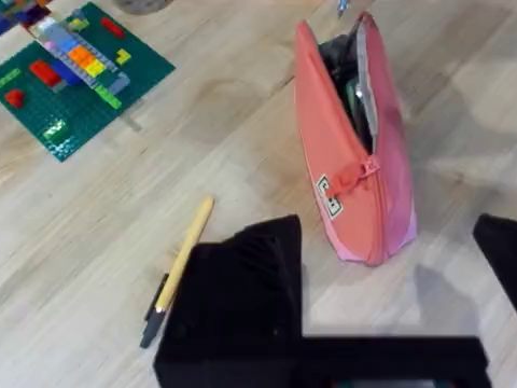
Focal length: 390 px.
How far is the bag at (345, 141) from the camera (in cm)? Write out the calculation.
Physical size: about 8.7 cm
Endpoints: (305, 150), (402, 130)
Size in pixels = sqrt((402 - 305)^2 + (150 - 130)^2) = 99 px
Distance from the camera = focal length * physical size / size in pixels = 390 * 8.7 / 99 = 34.3 cm
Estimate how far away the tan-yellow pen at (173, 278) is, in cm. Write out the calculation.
Physical size: about 14.5 cm
Endpoints: (142, 346), (211, 196)
Size in pixels = sqrt((211 - 142)^2 + (346 - 196)^2) = 165 px
Distance from the camera = focal length * physical size / size in pixels = 390 * 14.5 / 165 = 34.3 cm
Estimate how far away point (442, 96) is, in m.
0.427
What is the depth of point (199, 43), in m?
0.466
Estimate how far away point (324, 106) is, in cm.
32.4
